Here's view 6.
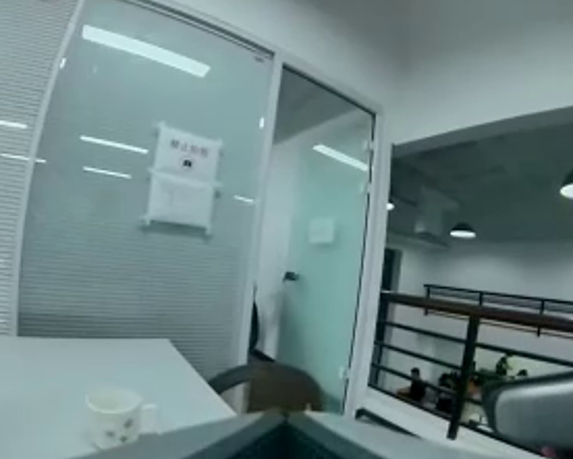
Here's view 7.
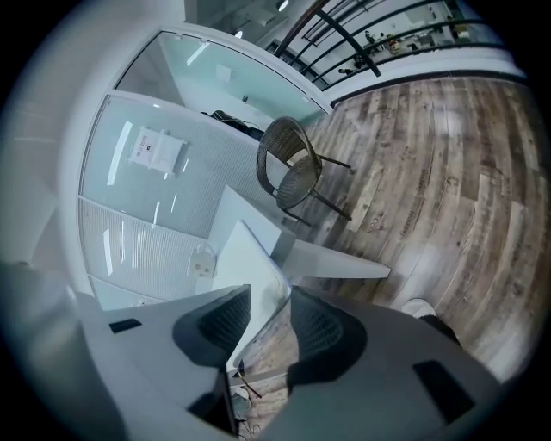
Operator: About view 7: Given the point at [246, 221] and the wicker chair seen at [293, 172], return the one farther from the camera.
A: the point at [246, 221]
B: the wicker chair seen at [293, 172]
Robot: B: the wicker chair seen at [293, 172]
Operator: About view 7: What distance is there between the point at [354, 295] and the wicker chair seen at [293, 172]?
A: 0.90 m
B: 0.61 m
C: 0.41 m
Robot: A: 0.90 m
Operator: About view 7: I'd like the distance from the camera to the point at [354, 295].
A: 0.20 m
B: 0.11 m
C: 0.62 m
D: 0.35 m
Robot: C: 0.62 m
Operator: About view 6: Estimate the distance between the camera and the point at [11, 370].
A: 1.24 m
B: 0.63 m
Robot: B: 0.63 m
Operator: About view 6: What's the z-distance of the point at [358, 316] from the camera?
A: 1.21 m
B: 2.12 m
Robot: B: 2.12 m
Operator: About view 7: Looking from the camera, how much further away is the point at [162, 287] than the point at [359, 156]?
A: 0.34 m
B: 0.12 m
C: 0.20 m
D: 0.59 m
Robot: A: 0.34 m
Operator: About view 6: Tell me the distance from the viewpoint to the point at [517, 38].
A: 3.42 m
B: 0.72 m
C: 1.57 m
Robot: C: 1.57 m
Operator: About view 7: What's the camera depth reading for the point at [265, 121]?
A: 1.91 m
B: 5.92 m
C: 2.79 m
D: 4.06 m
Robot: A: 1.91 m
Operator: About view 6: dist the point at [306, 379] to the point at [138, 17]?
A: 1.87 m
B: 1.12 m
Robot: A: 1.87 m
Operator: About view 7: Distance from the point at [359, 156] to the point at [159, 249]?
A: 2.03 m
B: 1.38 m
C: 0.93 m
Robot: A: 2.03 m
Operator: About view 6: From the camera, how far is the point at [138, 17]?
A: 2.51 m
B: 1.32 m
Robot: B: 1.32 m
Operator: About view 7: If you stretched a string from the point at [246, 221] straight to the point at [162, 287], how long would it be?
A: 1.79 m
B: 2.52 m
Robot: A: 1.79 m
